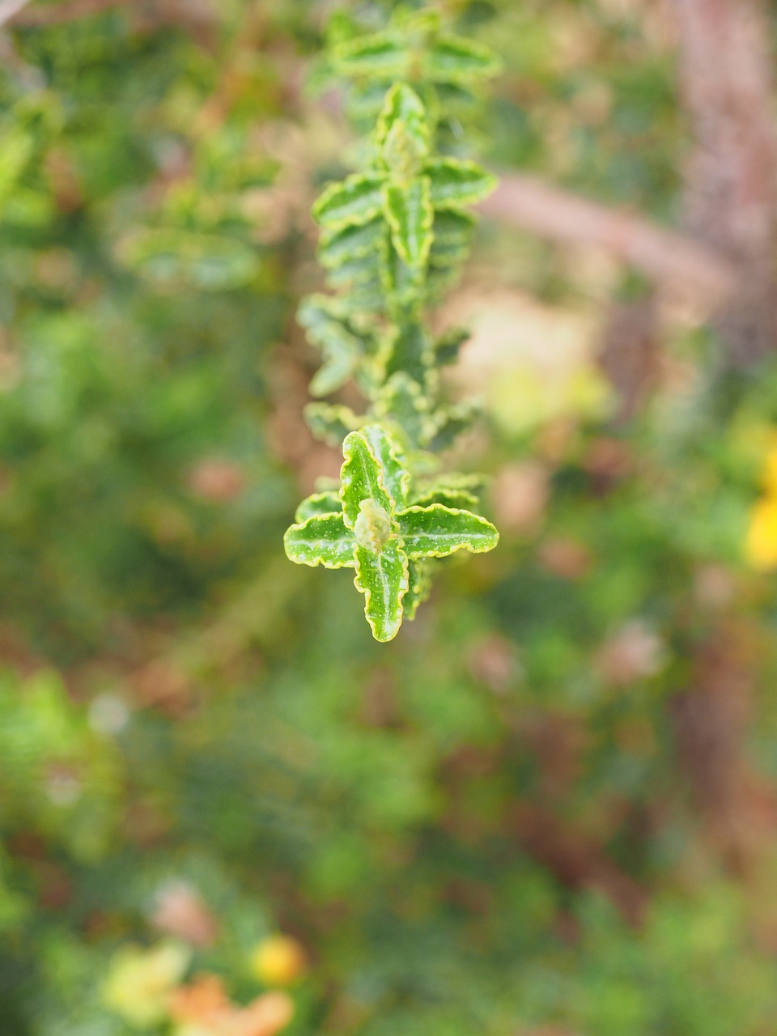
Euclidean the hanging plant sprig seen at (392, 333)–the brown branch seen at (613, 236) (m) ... 0.12
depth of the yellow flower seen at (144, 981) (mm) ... 235
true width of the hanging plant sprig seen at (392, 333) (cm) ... 2
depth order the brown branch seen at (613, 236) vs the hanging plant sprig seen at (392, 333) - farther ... brown branch
